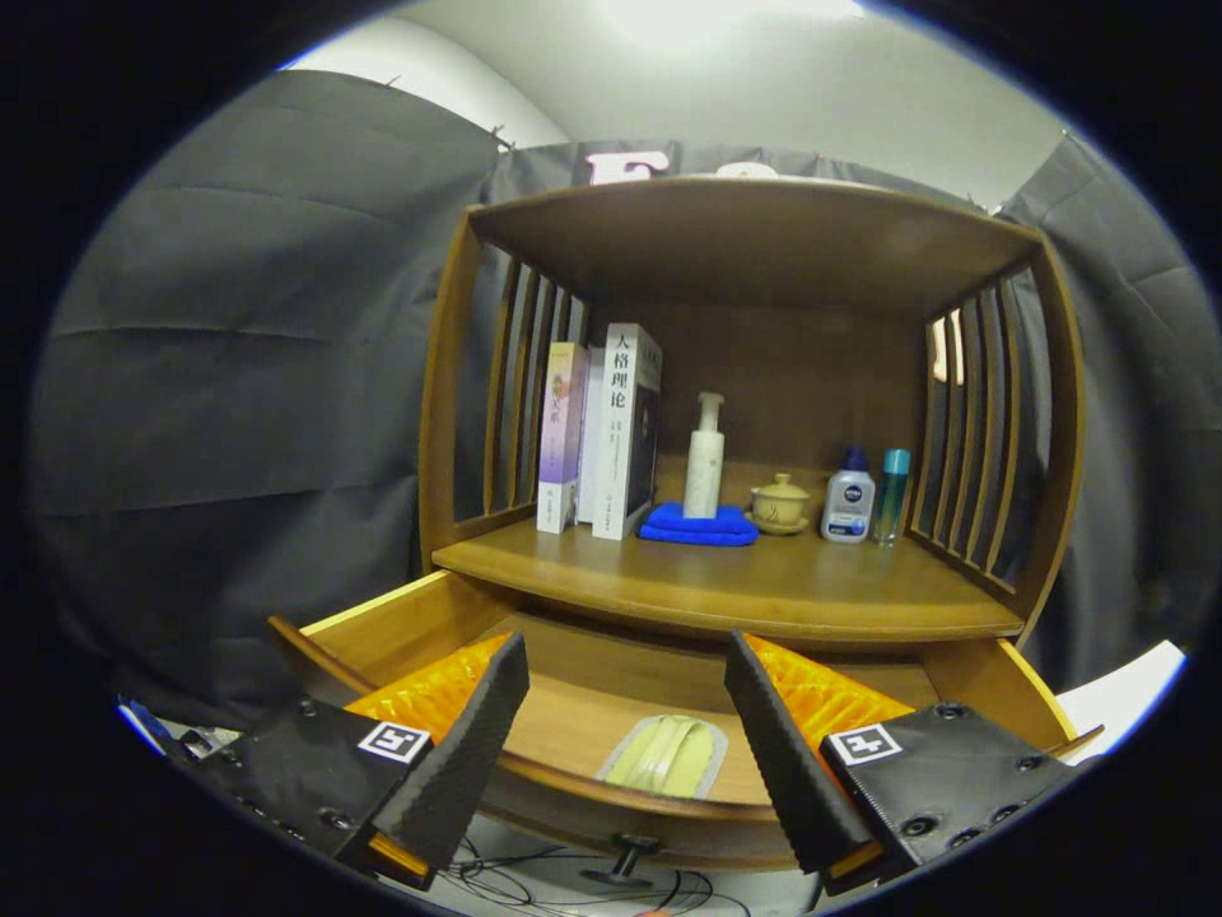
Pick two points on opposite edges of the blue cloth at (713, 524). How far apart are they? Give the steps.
True span: about 12.5 cm
Edge pixels: (646, 520), (757, 528)
Apparent span = sqrt((757 - 646)^2 + (528 - 520)^2) = 111 px
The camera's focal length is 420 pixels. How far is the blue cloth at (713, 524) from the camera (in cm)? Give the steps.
Depth = focal length * true span / apparent span = 420 * 12.5 / 111 = 47.3 cm
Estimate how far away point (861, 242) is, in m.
0.306
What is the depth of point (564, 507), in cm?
46.3
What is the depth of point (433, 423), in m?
0.328
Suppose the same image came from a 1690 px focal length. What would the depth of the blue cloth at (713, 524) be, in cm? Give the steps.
Depth = focal length * true span / apparent span = 1690 * 12.5 / 111 = 190.3 cm
